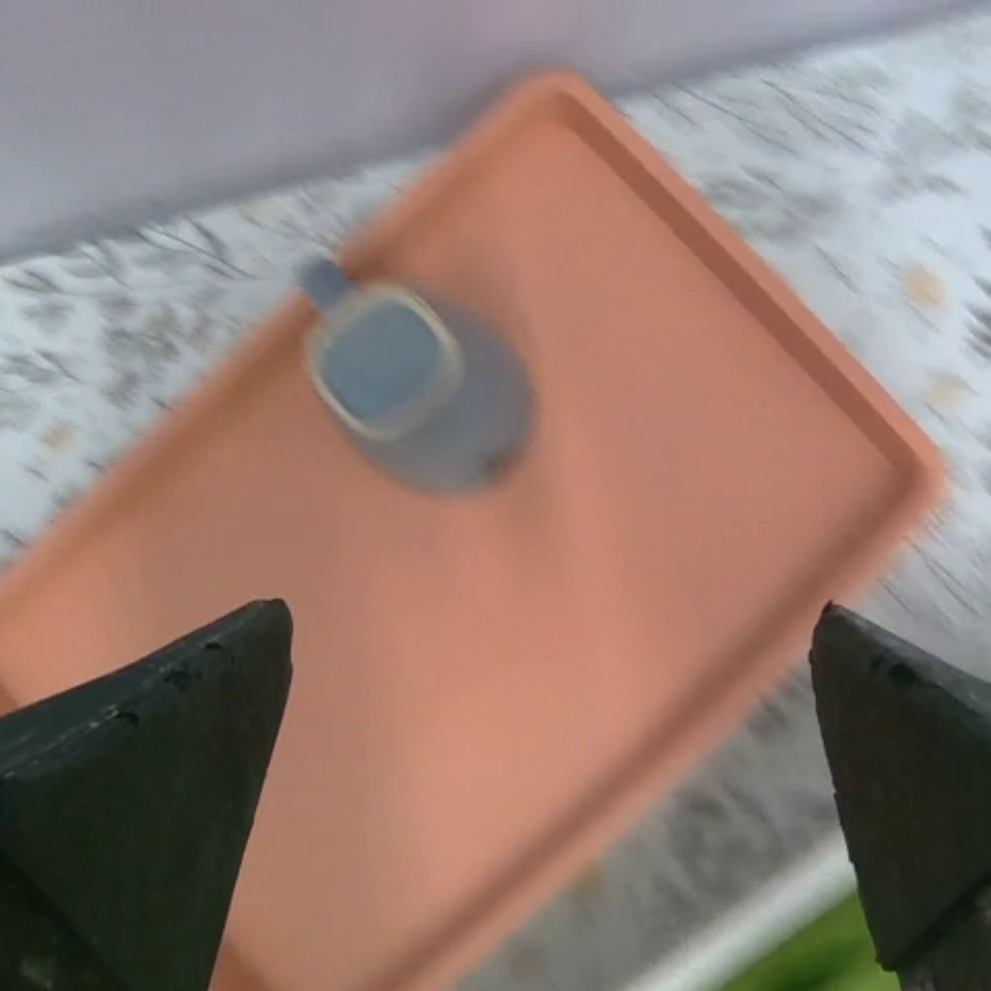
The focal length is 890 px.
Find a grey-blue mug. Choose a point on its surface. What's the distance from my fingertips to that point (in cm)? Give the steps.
Where the fingertips would meet: pixel (544, 617), depth ≈ 14.9 cm
Grey-blue mug: pixel (416, 370), depth ≈ 26.4 cm
Ahead = object depth - fingertip depth = 26.4 - 14.9 = 11.5 cm
Right of the fingertips ≈ -4.0 cm
Down from the fingertips ≈ -5.9 cm
Straight-line distance = √(ahead² + right² + down²) = √(11.5² + (-4.0)² + (-5.9)²) = 13.5 cm
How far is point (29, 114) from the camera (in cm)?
30.9
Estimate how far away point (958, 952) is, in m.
0.093
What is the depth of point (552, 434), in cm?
34.9
